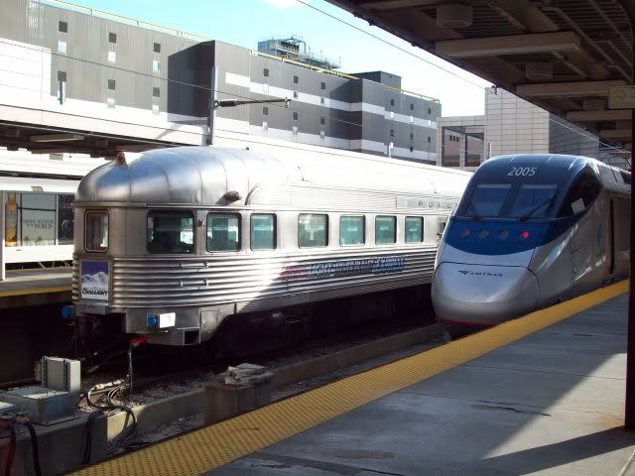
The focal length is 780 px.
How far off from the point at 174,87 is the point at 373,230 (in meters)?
45.9

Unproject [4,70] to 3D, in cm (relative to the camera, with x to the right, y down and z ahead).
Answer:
(-1693, -904, 4244)

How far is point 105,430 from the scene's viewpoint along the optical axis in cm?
644

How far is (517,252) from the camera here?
10523mm

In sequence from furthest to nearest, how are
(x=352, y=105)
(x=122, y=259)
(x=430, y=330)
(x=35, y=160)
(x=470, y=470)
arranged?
(x=352, y=105) > (x=35, y=160) > (x=430, y=330) > (x=122, y=259) > (x=470, y=470)

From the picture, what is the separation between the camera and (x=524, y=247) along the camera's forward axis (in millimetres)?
10586

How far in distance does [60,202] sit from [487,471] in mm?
17871

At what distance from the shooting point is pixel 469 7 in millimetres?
9070

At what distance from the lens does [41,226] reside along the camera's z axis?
64.1 feet

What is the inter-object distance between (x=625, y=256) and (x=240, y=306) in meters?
7.89

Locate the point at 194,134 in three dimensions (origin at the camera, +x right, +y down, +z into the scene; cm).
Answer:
(-240, -203, 1534)

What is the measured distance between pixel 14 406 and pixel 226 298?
5.03 metres

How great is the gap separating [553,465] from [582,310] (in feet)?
21.8

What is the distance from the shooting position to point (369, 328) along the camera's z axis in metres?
15.8

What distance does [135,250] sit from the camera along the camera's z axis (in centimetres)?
1019

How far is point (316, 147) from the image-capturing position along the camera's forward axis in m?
14.2

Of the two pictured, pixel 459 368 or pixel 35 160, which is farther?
pixel 35 160

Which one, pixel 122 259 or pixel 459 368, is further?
pixel 122 259

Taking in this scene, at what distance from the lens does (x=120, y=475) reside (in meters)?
4.29

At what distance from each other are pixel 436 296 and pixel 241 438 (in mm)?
5987

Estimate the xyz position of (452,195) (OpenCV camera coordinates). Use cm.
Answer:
(303, -94, 1756)

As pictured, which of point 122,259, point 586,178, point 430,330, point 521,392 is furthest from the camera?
point 430,330

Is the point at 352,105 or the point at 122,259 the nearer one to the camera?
the point at 122,259
